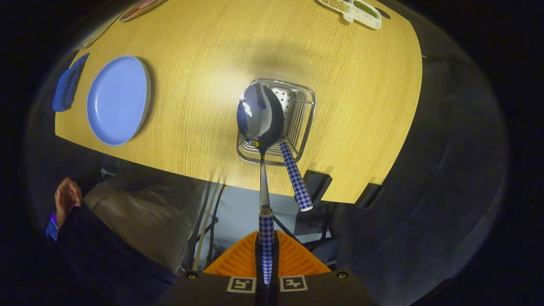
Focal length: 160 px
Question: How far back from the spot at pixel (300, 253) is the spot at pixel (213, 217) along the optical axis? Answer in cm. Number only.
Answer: 107.5

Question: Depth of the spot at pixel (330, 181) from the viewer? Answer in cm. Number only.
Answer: 31.6

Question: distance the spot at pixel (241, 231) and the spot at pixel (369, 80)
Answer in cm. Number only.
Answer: 149.6

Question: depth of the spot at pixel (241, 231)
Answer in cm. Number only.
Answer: 129.5

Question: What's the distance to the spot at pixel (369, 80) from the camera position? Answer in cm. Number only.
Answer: 25.0

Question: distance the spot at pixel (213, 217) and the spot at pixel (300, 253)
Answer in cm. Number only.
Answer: 128.6

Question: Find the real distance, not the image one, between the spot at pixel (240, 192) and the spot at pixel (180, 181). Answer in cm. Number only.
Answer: 75.8

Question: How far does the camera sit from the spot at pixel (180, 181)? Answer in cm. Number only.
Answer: 43.6

